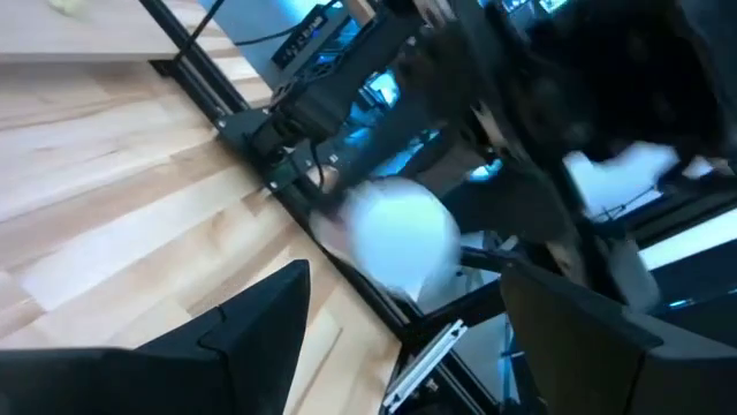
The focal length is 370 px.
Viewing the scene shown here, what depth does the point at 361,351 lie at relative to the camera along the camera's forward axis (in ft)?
1.65

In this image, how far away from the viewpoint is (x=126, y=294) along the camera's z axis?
0.33m

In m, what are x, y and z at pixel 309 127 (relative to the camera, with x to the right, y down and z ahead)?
(-0.083, -0.109, 0.488)

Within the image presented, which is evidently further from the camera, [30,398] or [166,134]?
[166,134]

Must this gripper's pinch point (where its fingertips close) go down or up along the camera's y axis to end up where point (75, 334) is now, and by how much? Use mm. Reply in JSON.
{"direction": "down", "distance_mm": 76}

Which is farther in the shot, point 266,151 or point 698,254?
point 698,254

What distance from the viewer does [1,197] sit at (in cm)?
29.6

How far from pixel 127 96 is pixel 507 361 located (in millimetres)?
2787

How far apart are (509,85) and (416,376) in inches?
17.59

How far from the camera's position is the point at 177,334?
0.208 ft

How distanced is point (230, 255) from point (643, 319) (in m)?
0.42

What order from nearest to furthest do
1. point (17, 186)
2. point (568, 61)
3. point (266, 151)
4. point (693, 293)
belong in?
point (568, 61) → point (17, 186) → point (266, 151) → point (693, 293)

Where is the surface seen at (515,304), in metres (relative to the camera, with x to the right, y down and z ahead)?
(0.038, 0.025, 0.098)

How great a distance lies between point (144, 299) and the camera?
33.5 cm

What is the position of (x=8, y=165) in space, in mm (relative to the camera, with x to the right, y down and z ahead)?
(-306, -38, 311)

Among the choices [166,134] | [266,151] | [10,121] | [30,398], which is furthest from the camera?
[266,151]

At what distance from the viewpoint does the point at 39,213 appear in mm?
309

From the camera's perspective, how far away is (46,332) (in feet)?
0.90

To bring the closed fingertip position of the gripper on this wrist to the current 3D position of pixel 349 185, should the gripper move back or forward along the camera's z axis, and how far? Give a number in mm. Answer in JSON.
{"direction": "forward", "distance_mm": 20}

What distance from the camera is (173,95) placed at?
497mm

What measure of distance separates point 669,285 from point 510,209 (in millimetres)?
2946

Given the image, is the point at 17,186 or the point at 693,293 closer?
the point at 17,186

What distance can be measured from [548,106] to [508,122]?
0.02 m

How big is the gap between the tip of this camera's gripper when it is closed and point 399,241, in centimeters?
2.3

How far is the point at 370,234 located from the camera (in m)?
0.13

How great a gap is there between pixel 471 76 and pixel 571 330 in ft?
0.27

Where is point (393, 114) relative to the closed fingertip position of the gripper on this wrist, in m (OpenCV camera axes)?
(-0.003, -0.053, 0.021)
